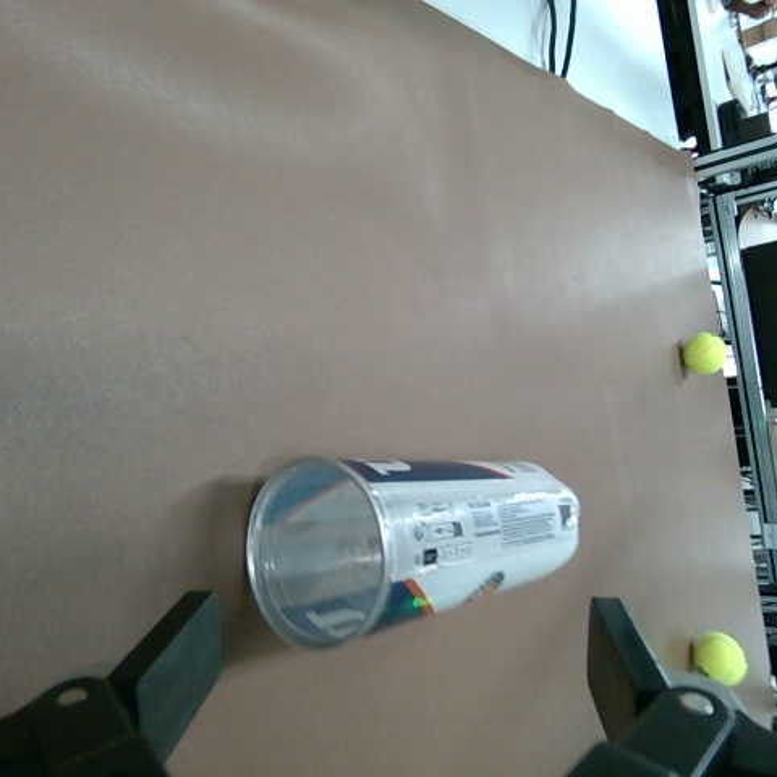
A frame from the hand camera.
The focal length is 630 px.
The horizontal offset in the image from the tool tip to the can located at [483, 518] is 0.029 metres right.
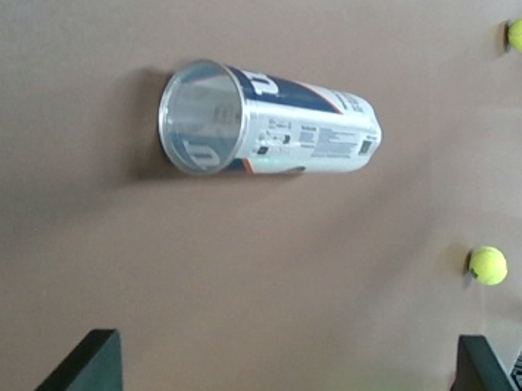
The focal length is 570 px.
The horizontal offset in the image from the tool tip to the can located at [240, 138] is 0.047 metres left.
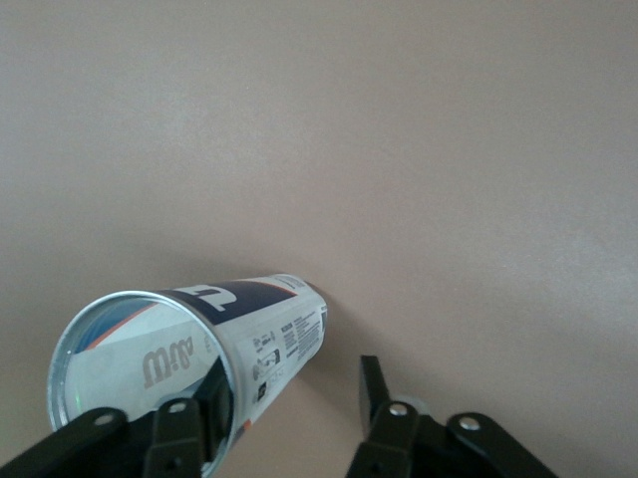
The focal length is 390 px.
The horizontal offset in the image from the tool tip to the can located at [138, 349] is 0.078 metres left.
